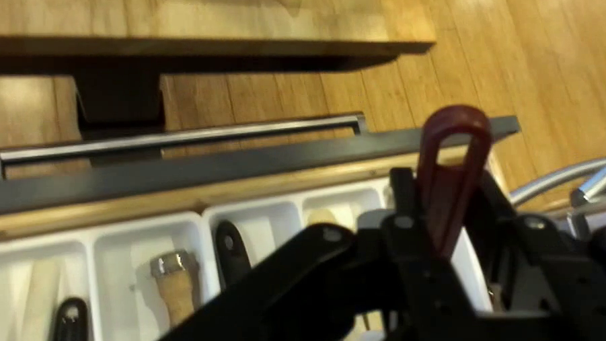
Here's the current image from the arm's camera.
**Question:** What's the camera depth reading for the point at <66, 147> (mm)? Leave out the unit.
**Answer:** 434

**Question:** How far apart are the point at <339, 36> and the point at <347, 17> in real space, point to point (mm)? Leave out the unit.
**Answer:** 23

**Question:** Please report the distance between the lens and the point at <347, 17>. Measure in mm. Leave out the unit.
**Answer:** 456

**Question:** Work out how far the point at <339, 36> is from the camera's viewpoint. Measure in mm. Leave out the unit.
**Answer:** 449

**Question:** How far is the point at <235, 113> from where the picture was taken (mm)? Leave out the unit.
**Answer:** 1247

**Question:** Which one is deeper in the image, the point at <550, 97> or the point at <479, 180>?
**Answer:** point at <550, 97>

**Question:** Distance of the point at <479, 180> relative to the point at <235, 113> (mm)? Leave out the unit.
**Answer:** 1128

